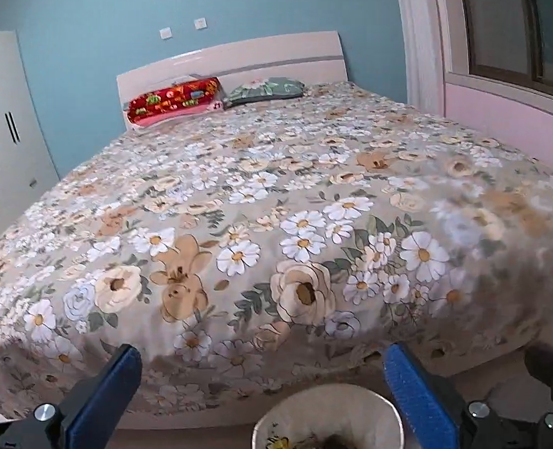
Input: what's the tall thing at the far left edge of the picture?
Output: It's a white cabinet or wardrobe with dark handles.
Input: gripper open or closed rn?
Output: The gripper is open, with its two fingers spread wide apart.
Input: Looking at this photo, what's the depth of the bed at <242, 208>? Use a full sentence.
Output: The bed at <242, 208> lies at roughly 56.5 cm from the camera.
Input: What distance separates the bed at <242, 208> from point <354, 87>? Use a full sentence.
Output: Measured point to point, the bed at <242, 208> and point <354, 87> are 183.9 cm apart.
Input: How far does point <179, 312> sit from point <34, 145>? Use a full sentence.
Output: As the crow flies, point <34, 145> to point <179, 312> is 269.6 cm.
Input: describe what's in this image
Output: A bedroom with blue and pink walls and a large bed under a floral cover, with a round light-colored container on the floor in front and two blue gripper fingers at the bottom of the view.
